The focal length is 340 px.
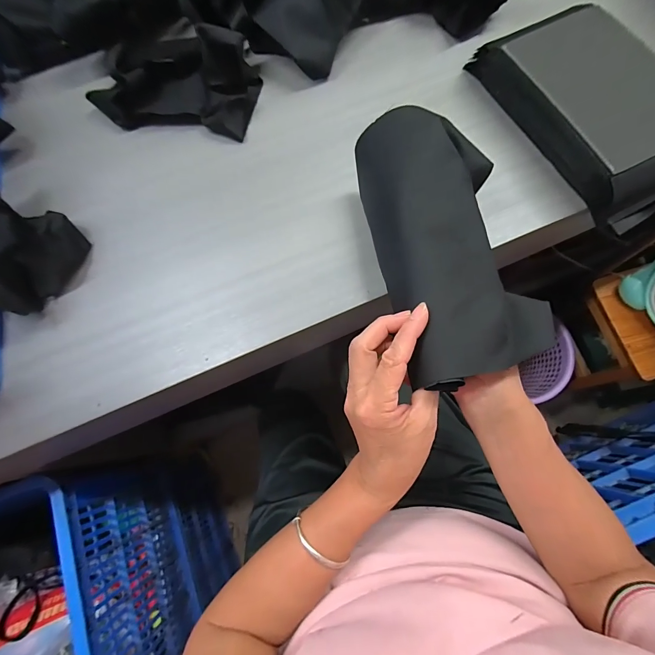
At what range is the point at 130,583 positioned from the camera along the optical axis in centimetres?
57.3

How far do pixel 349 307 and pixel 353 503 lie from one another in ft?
0.714

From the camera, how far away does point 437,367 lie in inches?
9.81

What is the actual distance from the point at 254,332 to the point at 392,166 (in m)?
0.234

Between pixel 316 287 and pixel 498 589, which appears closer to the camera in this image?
pixel 498 589

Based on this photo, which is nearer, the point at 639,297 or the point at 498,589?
the point at 498,589

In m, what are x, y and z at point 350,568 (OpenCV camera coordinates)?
(0.022, 0.234, 0.328)

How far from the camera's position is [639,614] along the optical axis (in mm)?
246

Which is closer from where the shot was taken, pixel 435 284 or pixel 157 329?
pixel 435 284

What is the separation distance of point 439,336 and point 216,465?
3.142 feet

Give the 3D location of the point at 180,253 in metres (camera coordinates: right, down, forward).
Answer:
(-0.193, -0.097, 0.443)

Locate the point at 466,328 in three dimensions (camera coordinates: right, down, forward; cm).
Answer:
(10.7, 0.1, 25.9)

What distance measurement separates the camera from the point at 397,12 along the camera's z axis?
0.525 meters

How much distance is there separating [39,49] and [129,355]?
1.652 ft

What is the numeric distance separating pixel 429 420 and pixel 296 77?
1.718ft

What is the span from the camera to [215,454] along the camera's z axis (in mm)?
1018

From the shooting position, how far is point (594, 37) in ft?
1.458

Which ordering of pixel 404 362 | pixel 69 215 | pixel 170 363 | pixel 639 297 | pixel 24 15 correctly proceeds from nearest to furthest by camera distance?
pixel 404 362
pixel 170 363
pixel 69 215
pixel 24 15
pixel 639 297

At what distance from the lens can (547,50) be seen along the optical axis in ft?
1.623

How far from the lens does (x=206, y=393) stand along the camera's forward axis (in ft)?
1.580

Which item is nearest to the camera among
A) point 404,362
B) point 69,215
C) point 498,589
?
point 404,362

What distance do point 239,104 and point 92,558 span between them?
70.4 cm

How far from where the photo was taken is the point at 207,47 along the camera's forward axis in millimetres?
447
